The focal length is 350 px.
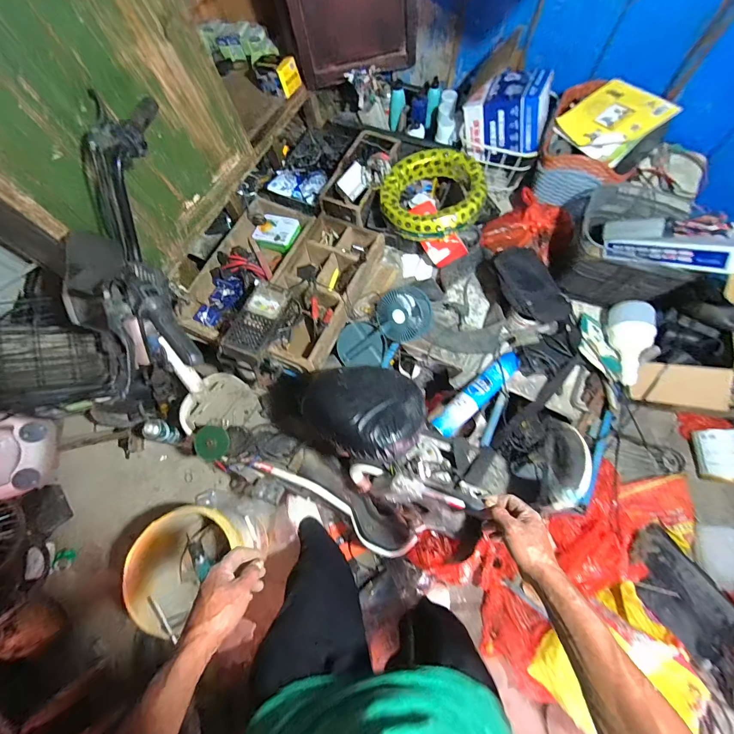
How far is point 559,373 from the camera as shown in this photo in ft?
3.379

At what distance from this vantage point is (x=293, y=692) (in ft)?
1.698

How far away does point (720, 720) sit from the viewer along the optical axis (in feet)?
3.804

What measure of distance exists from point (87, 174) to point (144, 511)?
119.3 centimetres

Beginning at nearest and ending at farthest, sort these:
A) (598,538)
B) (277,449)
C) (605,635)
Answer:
1. (605,635)
2. (277,449)
3. (598,538)

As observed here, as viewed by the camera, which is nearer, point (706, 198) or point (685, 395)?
point (685, 395)

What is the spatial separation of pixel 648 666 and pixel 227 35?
8.546 ft

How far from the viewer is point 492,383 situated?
1.000m

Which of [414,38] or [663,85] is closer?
[663,85]

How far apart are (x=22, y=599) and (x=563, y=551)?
5.858 feet

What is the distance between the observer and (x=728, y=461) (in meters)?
1.295

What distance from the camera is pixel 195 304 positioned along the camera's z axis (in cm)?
115.6

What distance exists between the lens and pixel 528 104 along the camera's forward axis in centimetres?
100.9

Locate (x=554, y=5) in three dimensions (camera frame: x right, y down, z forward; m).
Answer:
(0.550, -1.057, 1.010)

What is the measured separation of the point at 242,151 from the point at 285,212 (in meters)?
0.219

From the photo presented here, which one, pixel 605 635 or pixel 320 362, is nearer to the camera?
pixel 605 635

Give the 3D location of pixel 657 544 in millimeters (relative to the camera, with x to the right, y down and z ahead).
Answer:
(1077, 656, 1278)

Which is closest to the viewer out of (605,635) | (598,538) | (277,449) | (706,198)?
(605,635)

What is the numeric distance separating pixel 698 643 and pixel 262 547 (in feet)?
5.010

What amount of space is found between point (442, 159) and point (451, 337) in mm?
618

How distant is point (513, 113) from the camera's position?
3.454 feet

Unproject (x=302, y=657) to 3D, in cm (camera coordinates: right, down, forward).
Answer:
(-10.9, 48.8, 58.0)

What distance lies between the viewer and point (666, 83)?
1015mm
